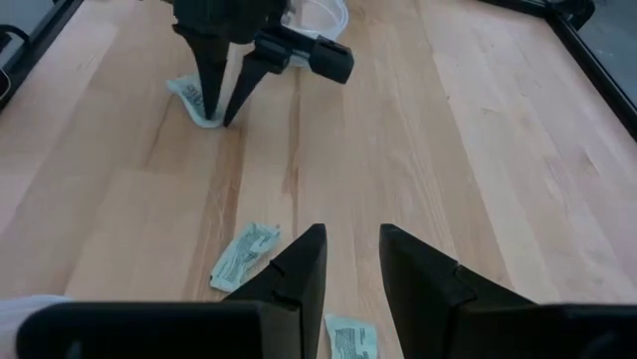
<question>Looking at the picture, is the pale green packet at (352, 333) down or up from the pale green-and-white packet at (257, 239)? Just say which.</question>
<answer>down</answer>
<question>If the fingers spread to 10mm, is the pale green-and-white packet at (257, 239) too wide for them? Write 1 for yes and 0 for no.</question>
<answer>1</answer>
